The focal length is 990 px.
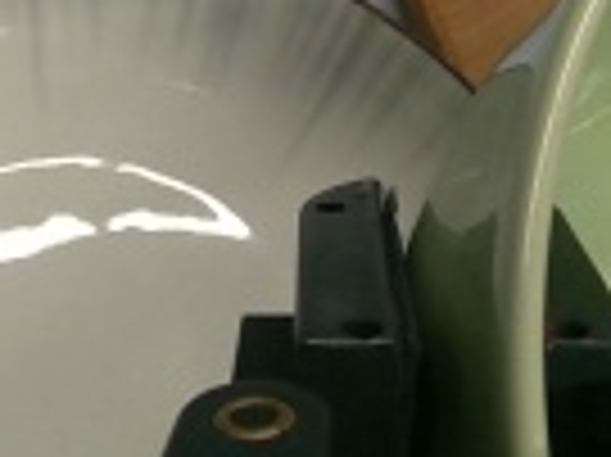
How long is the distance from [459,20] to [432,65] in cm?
4.1

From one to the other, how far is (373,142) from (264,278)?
0.105ft

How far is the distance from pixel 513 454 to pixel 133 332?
0.107m

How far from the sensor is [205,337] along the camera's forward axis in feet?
0.566

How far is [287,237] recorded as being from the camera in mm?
180

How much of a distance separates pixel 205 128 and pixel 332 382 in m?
0.107

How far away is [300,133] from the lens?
0.597 feet

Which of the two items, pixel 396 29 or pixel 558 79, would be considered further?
pixel 396 29

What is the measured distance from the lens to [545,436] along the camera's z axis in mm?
73

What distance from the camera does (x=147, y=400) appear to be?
16.7 centimetres

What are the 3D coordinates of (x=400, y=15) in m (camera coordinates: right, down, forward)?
(0.020, -0.045, 0.207)

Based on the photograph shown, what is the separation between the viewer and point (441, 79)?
173 mm

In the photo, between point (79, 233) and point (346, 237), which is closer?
point (346, 237)

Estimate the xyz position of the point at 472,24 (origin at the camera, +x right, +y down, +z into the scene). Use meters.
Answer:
(0.036, -0.044, 0.209)

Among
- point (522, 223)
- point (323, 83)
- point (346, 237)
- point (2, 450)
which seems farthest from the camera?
point (323, 83)

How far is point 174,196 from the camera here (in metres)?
0.177

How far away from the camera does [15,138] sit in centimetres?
17.2

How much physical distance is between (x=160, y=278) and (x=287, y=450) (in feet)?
0.350

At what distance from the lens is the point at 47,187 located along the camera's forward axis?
0.565 feet

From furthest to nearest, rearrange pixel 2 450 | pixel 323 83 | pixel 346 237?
pixel 323 83
pixel 2 450
pixel 346 237

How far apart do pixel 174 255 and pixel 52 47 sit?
4.2cm

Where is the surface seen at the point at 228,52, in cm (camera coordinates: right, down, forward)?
(-1.4, -3.2, 17.9)
